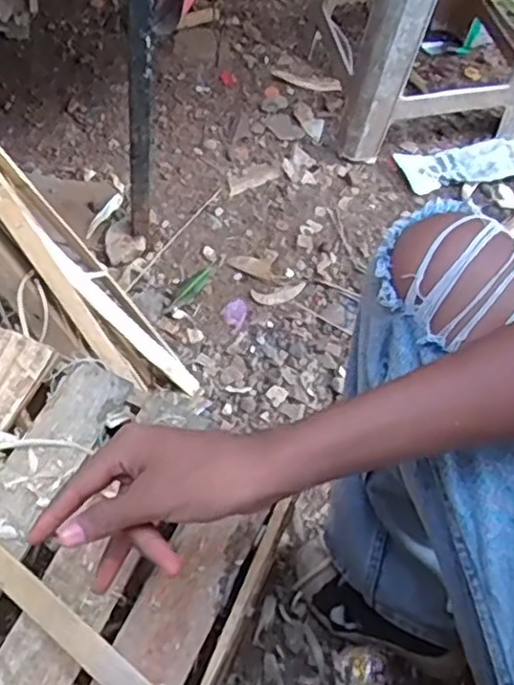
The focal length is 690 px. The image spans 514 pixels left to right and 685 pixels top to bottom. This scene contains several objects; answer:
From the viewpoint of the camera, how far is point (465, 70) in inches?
54.68

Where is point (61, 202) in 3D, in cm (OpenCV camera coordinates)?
(-33.2, -23.8, 114.1)

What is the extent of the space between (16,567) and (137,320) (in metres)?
0.465

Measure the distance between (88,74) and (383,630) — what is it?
3.577 ft

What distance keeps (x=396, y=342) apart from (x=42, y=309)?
48.5cm

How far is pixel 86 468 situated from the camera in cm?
41.8

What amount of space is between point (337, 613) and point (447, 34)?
3.854ft

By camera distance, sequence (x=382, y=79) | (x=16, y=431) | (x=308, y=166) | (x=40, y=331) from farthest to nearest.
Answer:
(x=308, y=166), (x=382, y=79), (x=40, y=331), (x=16, y=431)

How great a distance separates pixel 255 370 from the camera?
3.339ft

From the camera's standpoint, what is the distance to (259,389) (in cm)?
100.3

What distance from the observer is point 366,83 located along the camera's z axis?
3.752 feet

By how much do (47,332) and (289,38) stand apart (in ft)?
2.925

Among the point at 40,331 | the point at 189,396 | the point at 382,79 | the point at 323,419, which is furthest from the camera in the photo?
the point at 382,79

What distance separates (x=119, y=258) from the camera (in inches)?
43.01

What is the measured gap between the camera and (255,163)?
122.3cm

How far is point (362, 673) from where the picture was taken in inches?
32.74

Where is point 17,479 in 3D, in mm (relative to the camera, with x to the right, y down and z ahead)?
(-201, 114, 580)

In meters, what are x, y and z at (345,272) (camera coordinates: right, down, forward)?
(0.142, -0.116, 1.129)

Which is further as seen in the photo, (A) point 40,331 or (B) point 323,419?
(A) point 40,331

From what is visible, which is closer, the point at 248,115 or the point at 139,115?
the point at 139,115

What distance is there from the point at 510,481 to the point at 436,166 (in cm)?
86.9

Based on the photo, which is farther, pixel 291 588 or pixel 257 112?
pixel 257 112

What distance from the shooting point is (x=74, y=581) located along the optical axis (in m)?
0.550
